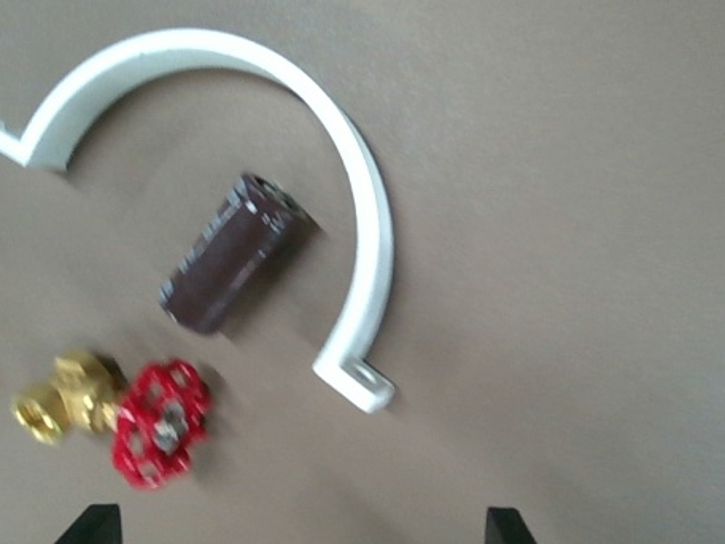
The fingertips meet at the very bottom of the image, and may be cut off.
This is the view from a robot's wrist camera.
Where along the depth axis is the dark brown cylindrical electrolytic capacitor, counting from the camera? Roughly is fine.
It's 23 centimeters away.

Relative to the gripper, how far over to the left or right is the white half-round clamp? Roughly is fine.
It's 7 centimeters to the left.

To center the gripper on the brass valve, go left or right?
For the brass valve, it's left.

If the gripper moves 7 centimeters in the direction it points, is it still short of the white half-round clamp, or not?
yes

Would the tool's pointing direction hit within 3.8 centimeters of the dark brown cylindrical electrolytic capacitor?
no

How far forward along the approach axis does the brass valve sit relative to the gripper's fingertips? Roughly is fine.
9 centimeters forward.

